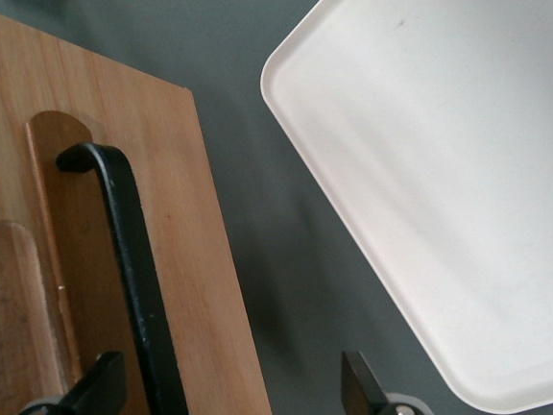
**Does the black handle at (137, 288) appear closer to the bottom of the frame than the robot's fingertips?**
No

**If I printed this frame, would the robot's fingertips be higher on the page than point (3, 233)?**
No

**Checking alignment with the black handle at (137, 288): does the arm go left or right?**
Left!

